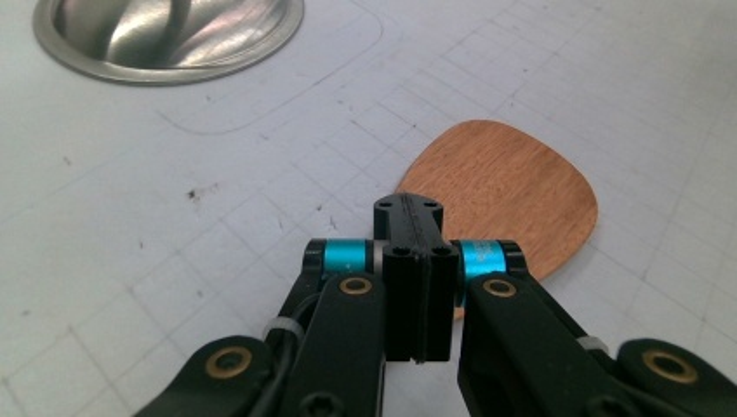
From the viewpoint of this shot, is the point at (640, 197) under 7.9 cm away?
no
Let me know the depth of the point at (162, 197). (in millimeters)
154
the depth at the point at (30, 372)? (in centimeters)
12
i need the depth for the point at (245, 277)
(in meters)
0.14
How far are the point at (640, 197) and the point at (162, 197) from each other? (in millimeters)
215
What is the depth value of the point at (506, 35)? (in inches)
10
